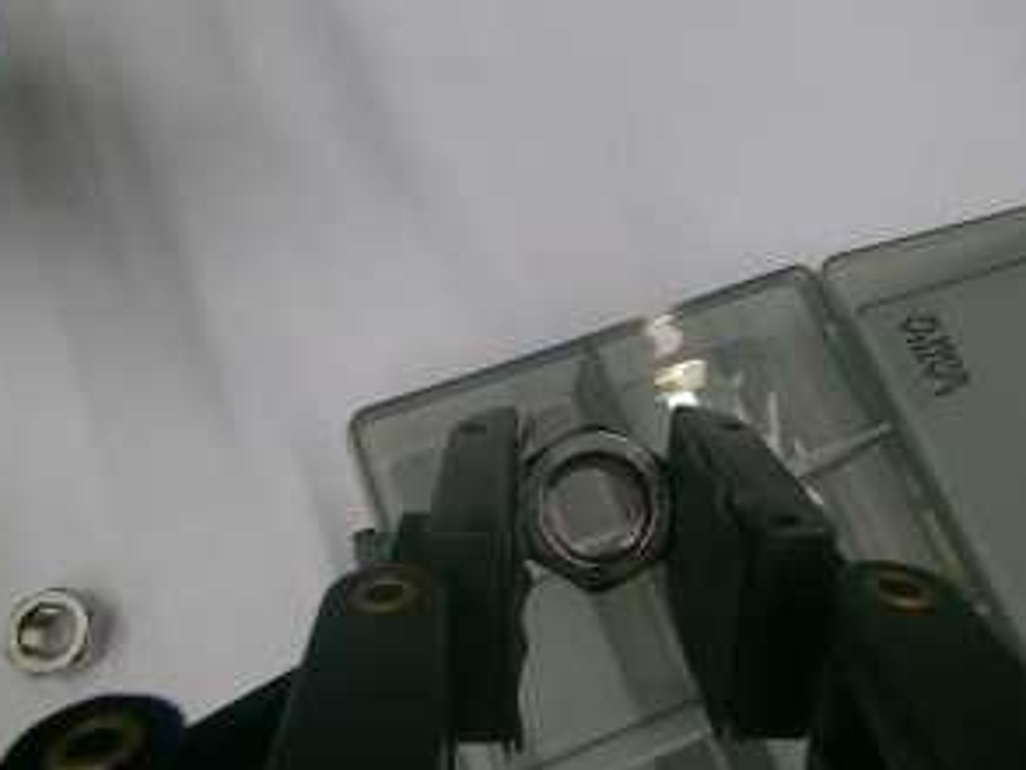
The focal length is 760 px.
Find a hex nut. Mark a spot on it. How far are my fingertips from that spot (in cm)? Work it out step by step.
Where the fingertips would meet: pixel (587, 464), depth ~ 11.2 cm
Hex nut: pixel (57, 635), depth ~ 20.5 cm
Forward = object depth - fingertip depth = 20.5 - 11.2 = 9.3 cm
Right of the fingertips ~ -13.6 cm
Down from the fingertips ~ 5.2 cm
Straight-line distance = sqrt(forward**2 + right**2 + down**2) = sqrt(9.3**2 + (-13.6)**2 + 5.2**2) = 17.3 cm
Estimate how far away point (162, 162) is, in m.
0.25
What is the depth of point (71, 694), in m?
0.20
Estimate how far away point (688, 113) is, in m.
0.27
